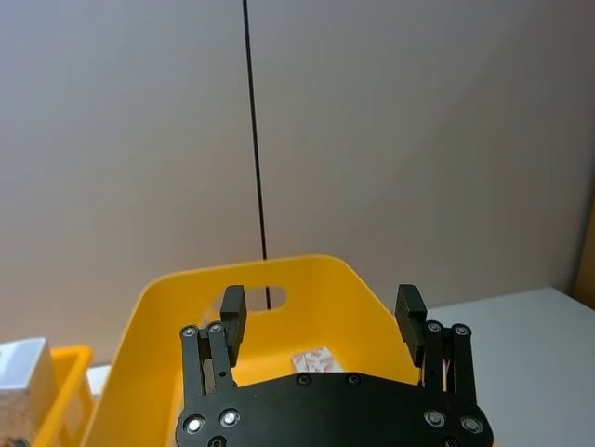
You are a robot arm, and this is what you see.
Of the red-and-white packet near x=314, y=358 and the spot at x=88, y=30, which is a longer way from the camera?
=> The red-and-white packet near x=314, y=358.
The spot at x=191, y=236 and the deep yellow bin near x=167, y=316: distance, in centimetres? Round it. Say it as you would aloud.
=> Nine centimetres.
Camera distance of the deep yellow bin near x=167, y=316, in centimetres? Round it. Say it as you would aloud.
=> Thirty-seven centimetres.
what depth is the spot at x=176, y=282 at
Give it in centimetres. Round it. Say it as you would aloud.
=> Thirty-seven centimetres.
